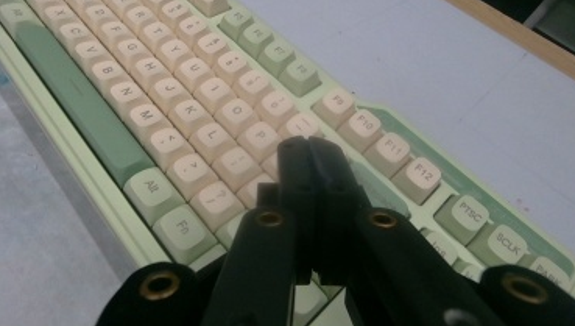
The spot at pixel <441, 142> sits 24 centimeters from the camera.
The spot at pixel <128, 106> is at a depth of 17 centimeters.
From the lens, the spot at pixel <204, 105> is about 18 centimeters away.
